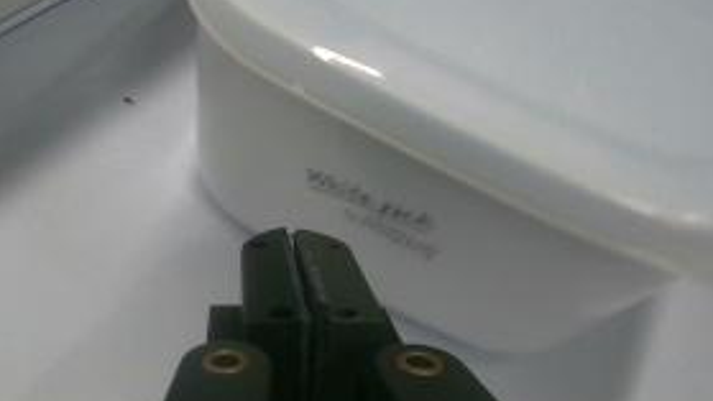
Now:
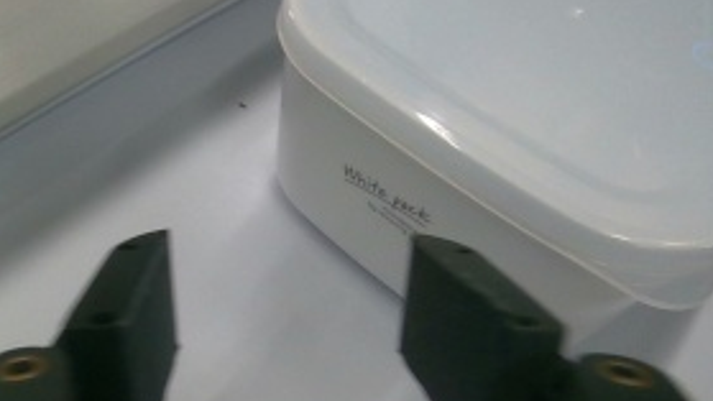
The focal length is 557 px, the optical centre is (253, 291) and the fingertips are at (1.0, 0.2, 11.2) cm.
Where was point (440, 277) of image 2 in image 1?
[372, 395]
